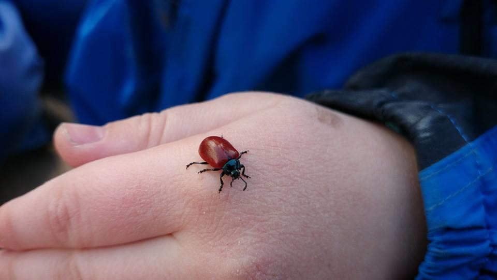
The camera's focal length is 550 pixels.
lens-to-beetle located at column 221, row 159 distance: 104mm
distance camera to the point at column 269, row 64: 139mm
camera range to the point at column 192, row 172: 103mm
